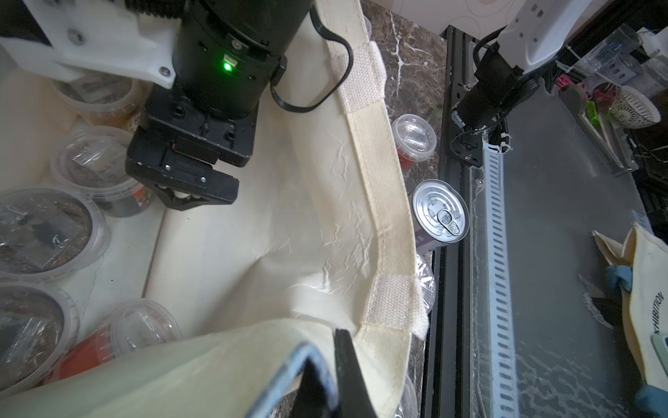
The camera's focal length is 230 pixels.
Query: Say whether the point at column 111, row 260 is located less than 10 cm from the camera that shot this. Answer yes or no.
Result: no
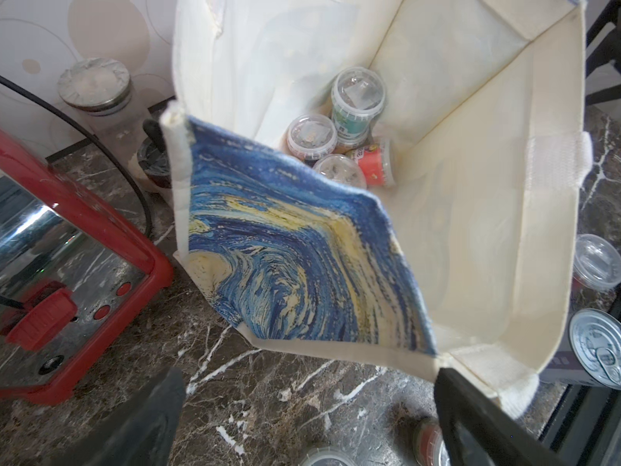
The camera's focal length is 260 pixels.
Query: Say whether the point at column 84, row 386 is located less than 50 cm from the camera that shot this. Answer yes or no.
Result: yes
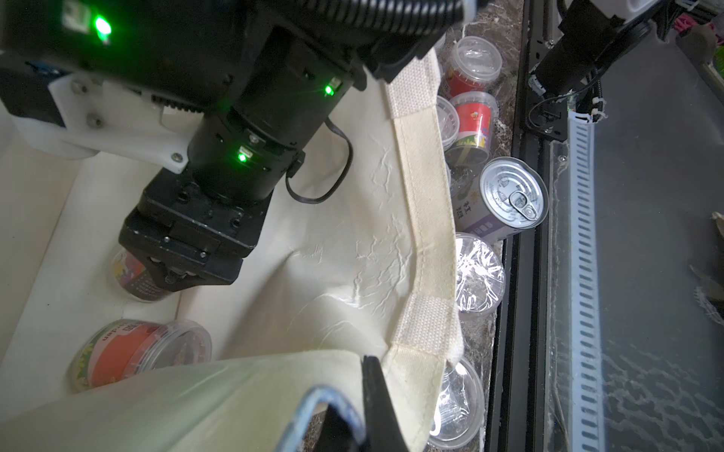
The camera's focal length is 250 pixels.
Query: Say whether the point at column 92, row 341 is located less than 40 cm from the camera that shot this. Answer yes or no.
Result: yes
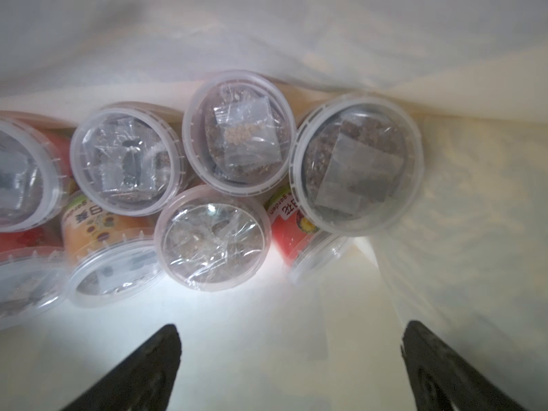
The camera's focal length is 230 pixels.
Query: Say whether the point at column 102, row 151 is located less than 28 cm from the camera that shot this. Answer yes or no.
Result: yes
